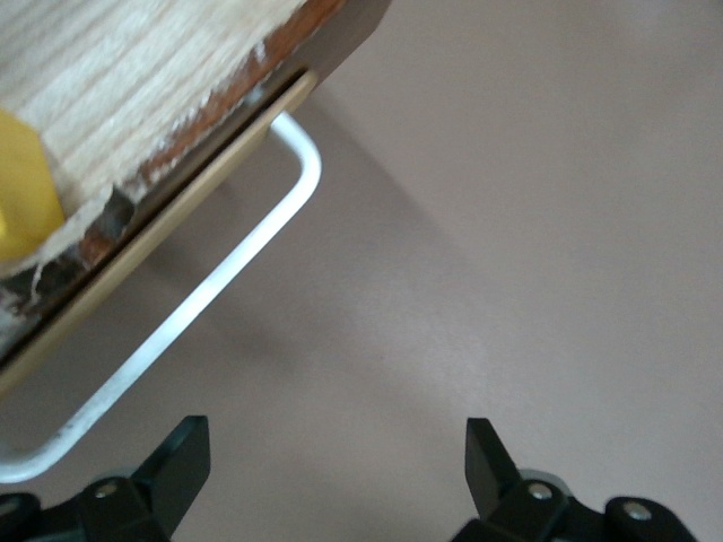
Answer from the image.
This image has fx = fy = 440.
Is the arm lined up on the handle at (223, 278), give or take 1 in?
no
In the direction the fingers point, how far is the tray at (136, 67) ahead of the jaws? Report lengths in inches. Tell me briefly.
1.3 in in the pointing direction.
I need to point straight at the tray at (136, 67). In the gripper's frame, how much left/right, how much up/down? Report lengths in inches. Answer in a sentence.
It's 3.4 in to the left and 5.8 in up in the gripper's frame.
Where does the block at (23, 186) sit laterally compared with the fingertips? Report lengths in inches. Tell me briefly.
Roughly 4.2 in to the left.
